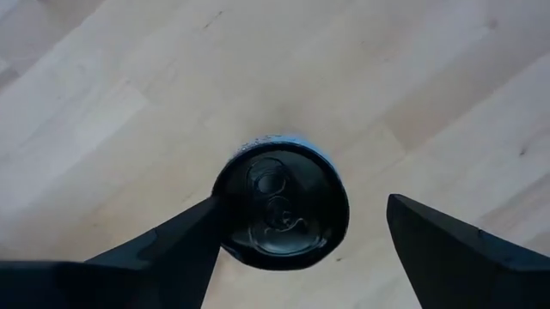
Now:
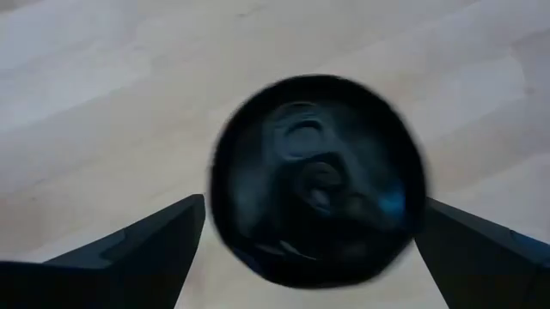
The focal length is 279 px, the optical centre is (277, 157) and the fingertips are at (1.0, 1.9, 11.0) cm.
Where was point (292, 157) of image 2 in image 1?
[261, 194]
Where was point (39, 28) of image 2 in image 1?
[45, 86]
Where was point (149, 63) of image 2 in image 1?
[144, 93]
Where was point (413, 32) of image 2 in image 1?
out of view
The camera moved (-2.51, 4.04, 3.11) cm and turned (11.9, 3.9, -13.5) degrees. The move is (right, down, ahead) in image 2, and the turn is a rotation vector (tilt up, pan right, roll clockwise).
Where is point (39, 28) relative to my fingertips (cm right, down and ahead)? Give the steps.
In image 1: (45, 86)
Lens distortion: small
With the camera's turn undone = (45, 86) rotated by (-11.9, -3.9, 13.5) degrees = (41, 89)
Parallax in y = 89 − 28 = 61 px
Pixels from centre = 89 − 157 = -68 px
Depth = (focal length × move down − pixels from centre × move ahead) / parallax = (279 × 4.04 − (-68) × 3.11) / 61 = (1127.16 − (-211.48)) / 61 = 1338.64 / 61 = 21.9 cm
Right of the camera ≈ -18.9 cm
Down from the camera ≈ -10.3 cm
Offset = (right, down, depth) − fingertips = (-18.9, -10.3, 21.9) − (1.0, 1.9, 11.0) = (-19.9, -12.2, 10.9) cm
Between the fingers? no
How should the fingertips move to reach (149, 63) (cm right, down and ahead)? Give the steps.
In image 1: (144, 93)
Lens distortion: small
With the camera's turn undone = (144, 93) rotated by (-11.9, -3.9, 13.5) degrees = (138, 119)
Parallax in y = 119 − 63 = 56 px
Pixels from centre = 119 − 157 = -38 px
Depth = (focal length × move down − pixels from centre × move ahead) / parallax = (279 × 4.04 − (-38) × 3.11) / 56 = (1127.16 − (-118.18)) / 56 = 1245.34 / 56 = 22.2 cm
Right of the camera = (x − centre x) × depth / focal length = (149 − 277) × 22.2 / 279 = -10.2 cm
Down from the camera = (y − centre y) × depth / focal length = (63 − 157) × 22.2 / 279 = -7.5 cm
Offset = (right, down, depth) − fingertips = (-10.2, -7.5, 22.2) − (1.0, 1.9, 11.0) = (-11.2, -9.4, 11.2) cm
Between the fingers? no
